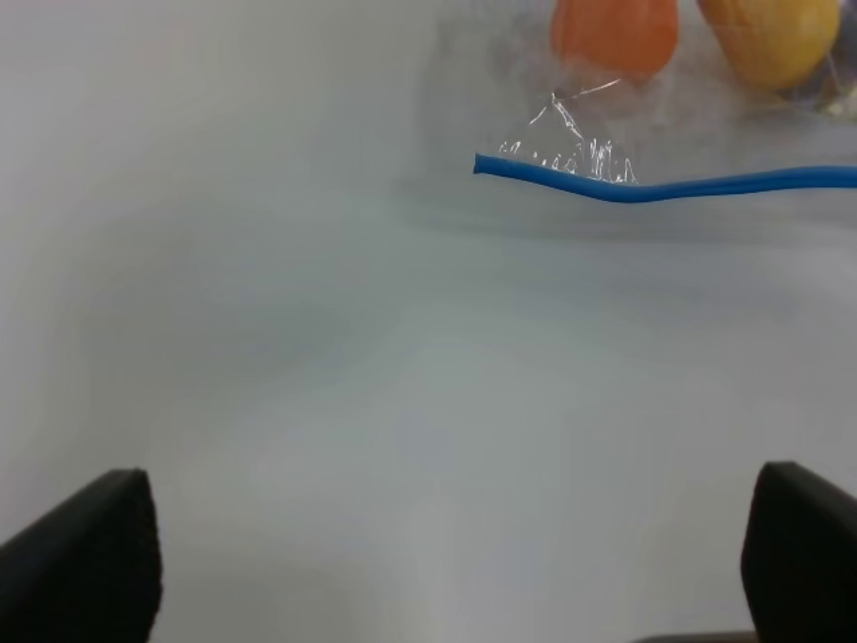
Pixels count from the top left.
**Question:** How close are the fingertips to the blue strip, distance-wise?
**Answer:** 43.1 cm

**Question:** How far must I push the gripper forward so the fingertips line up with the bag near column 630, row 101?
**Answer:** 43.0 cm

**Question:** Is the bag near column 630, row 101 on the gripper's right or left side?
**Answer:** right

